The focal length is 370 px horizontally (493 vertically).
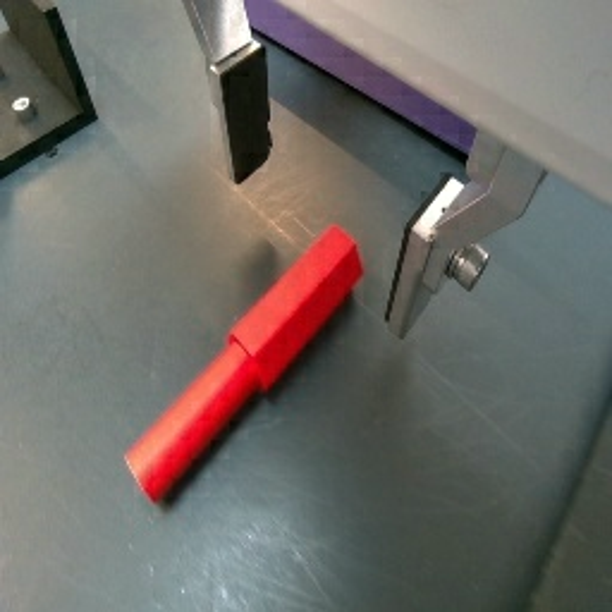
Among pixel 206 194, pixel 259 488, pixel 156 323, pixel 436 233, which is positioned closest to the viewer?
pixel 436 233

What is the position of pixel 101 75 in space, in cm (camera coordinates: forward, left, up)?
(25.2, 13.5, 11.8)

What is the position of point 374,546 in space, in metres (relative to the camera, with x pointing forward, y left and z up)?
(0.117, -0.024, -0.057)

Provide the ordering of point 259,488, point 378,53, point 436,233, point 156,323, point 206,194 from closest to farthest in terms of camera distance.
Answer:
point 378,53 < point 436,233 < point 259,488 < point 156,323 < point 206,194

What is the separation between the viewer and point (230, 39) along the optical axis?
0.15 meters

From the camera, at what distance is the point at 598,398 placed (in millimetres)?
137

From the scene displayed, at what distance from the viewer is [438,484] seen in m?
0.12

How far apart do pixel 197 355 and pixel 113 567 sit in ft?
0.20

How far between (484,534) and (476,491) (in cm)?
1.0

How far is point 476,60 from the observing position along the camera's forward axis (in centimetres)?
6.2

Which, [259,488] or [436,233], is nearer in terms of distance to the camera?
[436,233]

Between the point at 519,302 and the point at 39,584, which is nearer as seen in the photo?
the point at 39,584

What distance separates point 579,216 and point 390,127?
0.332ft

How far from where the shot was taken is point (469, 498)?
122 mm

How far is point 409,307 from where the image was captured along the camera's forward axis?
12.4 cm

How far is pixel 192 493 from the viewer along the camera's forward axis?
4.93 inches

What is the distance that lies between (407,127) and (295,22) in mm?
91

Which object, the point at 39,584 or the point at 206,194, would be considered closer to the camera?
the point at 39,584

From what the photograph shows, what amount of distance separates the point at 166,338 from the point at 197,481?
0.159 feet

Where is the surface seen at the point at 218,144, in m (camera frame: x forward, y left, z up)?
(0.212, 0.046, 0.069)

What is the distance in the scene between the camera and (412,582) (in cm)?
11.2

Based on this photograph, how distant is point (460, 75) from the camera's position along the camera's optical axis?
2.58 inches

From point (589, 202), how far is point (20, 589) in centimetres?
26.2
